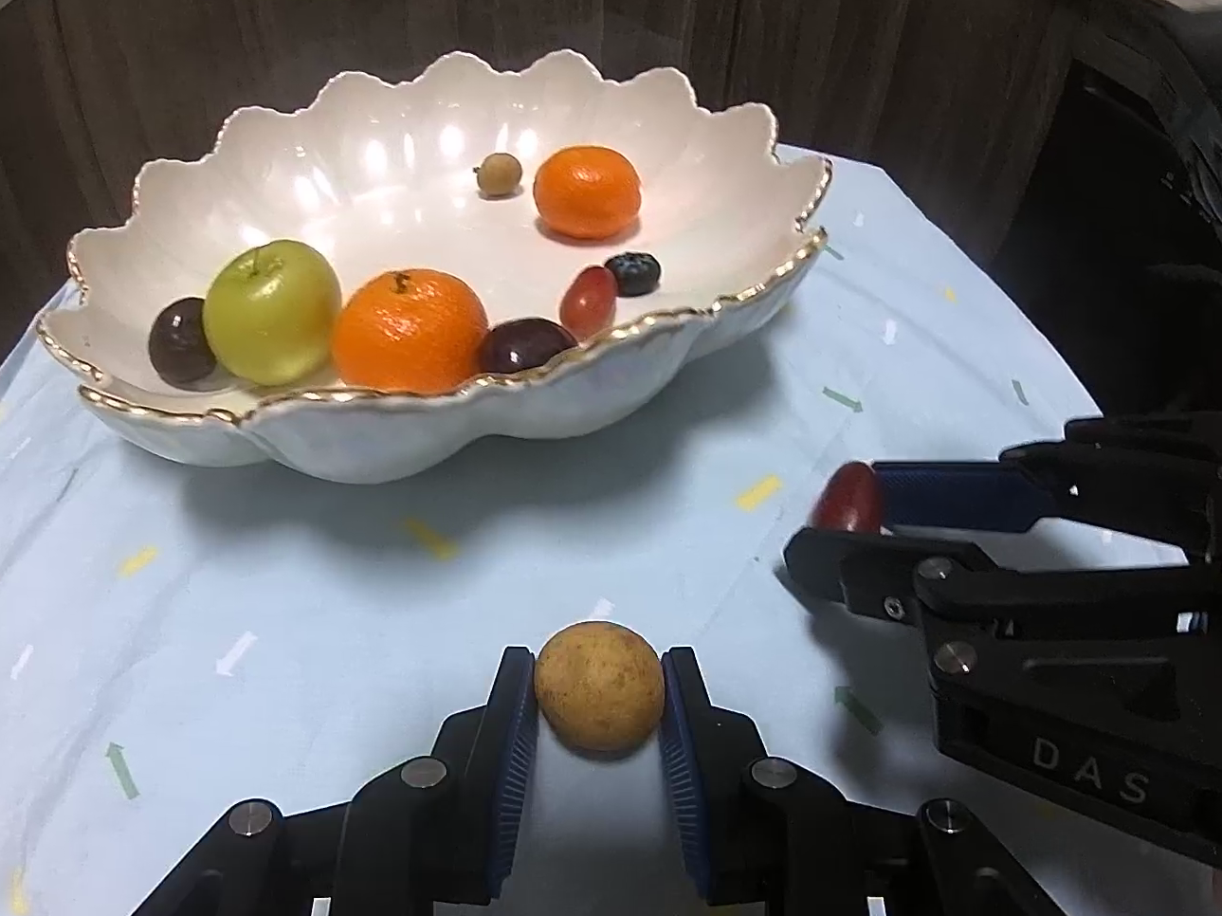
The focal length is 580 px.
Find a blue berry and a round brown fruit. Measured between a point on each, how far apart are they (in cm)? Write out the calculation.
Blue berry: pixel (638, 272), depth ≈ 20.1 cm
Round brown fruit: pixel (601, 687), depth ≈ 10.6 cm
Gap across the image ≈ 12.2 cm
Depth gap = 20.1 - 10.6 = 9.5 cm
Straight-line distance = sqrt(gap across the image^2 + depth gap^2) = sqrt(12.2^2 + 9.5^2) = 15.5 cm
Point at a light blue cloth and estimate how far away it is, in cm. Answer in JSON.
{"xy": [132, 644], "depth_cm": 12.7}
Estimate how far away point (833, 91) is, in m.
0.423
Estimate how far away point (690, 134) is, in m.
0.223
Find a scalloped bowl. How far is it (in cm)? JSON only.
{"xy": [364, 174], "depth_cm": 24.7}
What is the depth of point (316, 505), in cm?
15.8
